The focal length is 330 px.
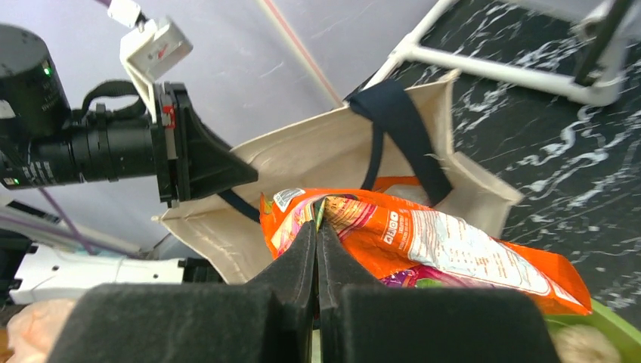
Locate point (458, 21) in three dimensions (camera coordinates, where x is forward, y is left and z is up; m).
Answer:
(0.673, -0.285, 0.338)

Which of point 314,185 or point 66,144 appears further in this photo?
point 314,185

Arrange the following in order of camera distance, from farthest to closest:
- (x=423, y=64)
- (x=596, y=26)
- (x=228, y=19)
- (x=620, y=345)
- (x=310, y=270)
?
1. (x=423, y=64)
2. (x=228, y=19)
3. (x=596, y=26)
4. (x=620, y=345)
5. (x=310, y=270)

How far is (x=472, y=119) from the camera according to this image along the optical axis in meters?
0.54

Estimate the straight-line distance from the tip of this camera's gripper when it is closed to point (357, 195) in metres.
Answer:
0.03

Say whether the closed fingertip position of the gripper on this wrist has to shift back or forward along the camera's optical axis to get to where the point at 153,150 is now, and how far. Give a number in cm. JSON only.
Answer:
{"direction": "forward", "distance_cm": 11.7}

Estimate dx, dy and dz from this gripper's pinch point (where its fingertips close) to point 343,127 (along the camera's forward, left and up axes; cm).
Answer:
(17.4, -2.4, 7.6)

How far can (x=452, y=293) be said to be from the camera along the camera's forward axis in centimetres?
3.4

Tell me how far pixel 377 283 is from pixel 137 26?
0.849 feet

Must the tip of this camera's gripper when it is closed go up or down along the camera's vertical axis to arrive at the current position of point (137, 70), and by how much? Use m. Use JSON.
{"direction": "up", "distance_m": 0.101}

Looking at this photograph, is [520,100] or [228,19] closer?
[520,100]

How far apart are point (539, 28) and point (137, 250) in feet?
3.18

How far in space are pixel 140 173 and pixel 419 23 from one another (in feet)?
2.11

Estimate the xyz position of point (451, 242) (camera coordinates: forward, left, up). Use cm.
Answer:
(15.4, -6.2, -2.7)

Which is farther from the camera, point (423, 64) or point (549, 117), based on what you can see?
point (423, 64)

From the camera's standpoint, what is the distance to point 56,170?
24.7 cm

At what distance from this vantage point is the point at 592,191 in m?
0.40

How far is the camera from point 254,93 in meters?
0.70

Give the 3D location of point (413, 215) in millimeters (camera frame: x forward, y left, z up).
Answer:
(157, -44, -15)

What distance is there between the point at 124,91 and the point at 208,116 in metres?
0.43

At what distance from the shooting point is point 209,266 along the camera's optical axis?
51.4cm

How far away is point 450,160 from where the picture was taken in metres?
0.32

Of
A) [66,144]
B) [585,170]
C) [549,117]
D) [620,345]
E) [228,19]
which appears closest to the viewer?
[66,144]

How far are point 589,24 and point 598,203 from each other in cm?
20.5

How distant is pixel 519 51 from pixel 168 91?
1.872 ft

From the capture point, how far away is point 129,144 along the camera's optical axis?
0.859 feet

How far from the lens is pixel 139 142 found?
26.4 cm
